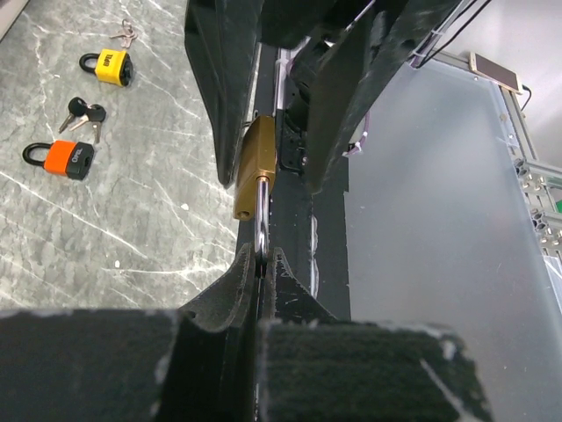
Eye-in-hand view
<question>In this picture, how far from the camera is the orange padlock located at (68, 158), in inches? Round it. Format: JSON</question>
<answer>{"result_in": 16}</answer>
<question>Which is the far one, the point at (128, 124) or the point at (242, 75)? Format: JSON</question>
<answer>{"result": "point at (128, 124)"}</answer>
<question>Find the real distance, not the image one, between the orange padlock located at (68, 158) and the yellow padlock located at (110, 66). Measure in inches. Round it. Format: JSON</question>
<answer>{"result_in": 6}</answer>
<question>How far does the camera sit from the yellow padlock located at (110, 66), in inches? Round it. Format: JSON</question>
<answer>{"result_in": 19}</answer>
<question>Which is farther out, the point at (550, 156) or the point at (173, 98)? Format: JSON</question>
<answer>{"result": "point at (550, 156)"}</answer>
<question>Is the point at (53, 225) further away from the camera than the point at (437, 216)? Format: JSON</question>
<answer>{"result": false}</answer>
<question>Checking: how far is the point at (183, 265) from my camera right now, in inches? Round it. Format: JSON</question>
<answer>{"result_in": 16}</answer>
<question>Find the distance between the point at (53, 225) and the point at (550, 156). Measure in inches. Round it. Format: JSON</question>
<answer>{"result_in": 51}</answer>
